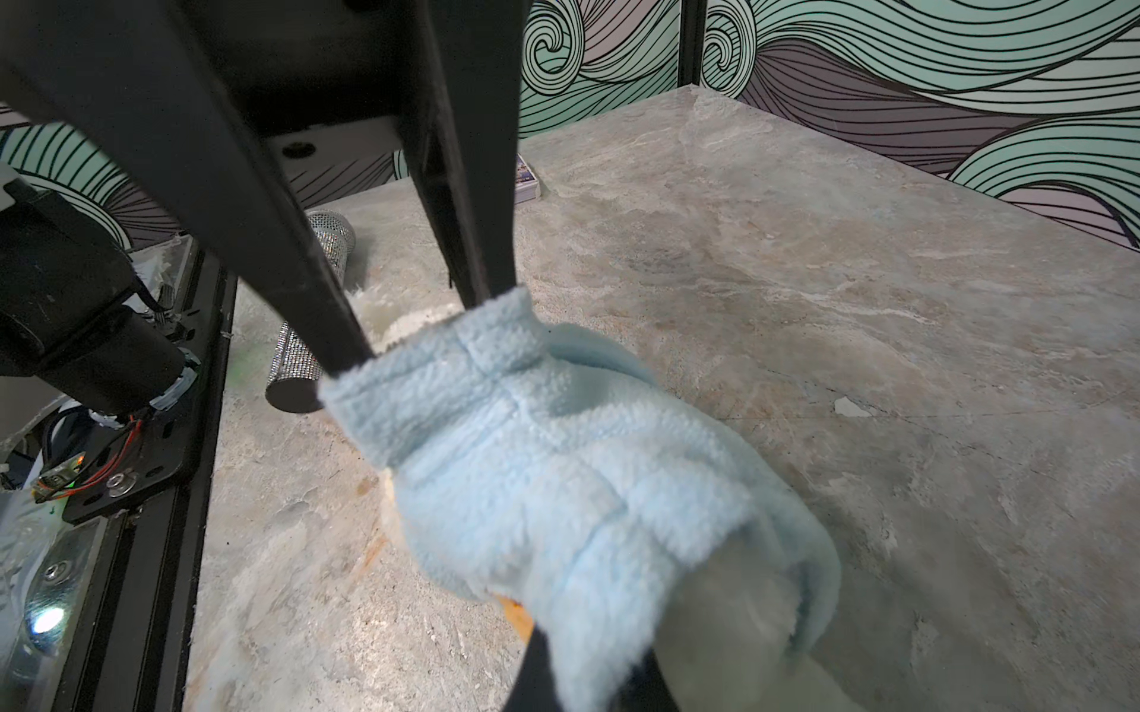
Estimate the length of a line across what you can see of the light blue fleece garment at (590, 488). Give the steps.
True span ≈ 5.0 cm
Endpoints: (484, 597), (678, 400)
Apparent span = √((678 - 484)² + (597 - 400)²) = 276 px
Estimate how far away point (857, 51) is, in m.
0.49
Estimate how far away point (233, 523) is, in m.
0.26
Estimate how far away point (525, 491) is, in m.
0.07
